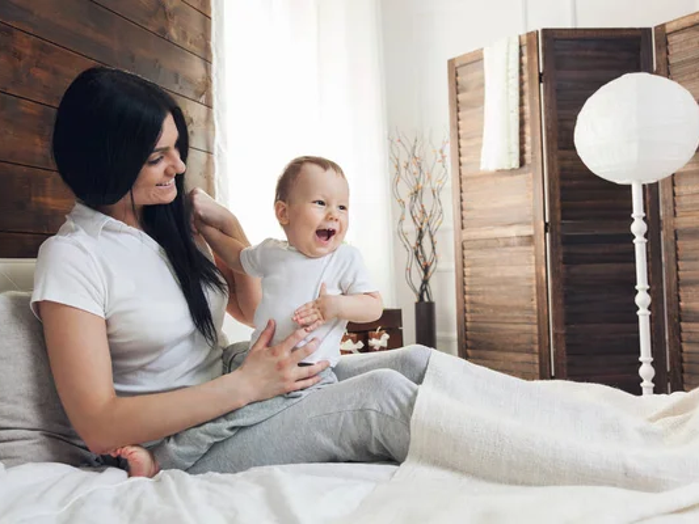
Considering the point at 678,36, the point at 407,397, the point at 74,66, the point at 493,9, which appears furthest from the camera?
the point at 493,9

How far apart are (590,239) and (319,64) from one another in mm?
1805

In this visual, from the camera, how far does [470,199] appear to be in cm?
433

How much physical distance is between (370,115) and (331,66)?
1.32 feet

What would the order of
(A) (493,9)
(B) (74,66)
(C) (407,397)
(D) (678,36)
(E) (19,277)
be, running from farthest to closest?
1. (A) (493,9)
2. (D) (678,36)
3. (B) (74,66)
4. (E) (19,277)
5. (C) (407,397)

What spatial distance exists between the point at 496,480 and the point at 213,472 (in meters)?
0.50

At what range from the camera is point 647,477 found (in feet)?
3.61

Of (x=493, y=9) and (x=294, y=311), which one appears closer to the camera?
(x=294, y=311)

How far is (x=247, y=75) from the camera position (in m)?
3.67

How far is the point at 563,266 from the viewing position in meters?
3.97

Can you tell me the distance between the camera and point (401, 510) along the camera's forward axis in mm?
1058

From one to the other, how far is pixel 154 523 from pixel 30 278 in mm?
893

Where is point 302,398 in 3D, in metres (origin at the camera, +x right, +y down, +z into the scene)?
(-0.09, 0.25, 1.47)

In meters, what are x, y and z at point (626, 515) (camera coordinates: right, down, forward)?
(0.33, 0.30, 0.96)

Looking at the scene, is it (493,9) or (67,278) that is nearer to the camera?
(67,278)

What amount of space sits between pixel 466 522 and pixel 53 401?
84cm

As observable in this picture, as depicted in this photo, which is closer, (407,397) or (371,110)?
(407,397)

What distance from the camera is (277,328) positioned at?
1.60 meters

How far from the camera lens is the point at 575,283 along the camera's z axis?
156 inches

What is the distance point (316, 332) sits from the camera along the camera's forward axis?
5.16ft

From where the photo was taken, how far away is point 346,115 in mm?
4677

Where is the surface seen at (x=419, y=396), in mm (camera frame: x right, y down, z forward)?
(115, 223, 1325)

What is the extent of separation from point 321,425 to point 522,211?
2.88m
